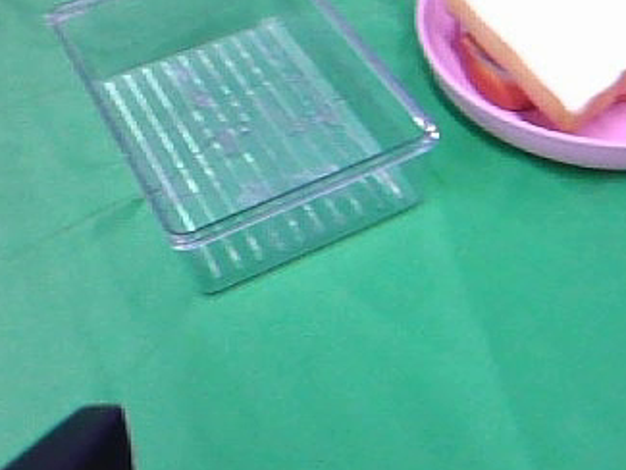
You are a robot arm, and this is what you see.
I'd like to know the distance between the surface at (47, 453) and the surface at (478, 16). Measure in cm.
Approx. 42.7 centimetres
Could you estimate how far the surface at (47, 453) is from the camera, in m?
Approx. 0.104 metres
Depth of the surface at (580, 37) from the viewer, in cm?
Approx. 48.1 centimetres
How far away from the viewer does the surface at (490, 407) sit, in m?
Approx. 0.396 metres
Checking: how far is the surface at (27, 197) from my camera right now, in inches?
Approx. 19.6 inches
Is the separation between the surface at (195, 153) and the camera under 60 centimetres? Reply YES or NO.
YES
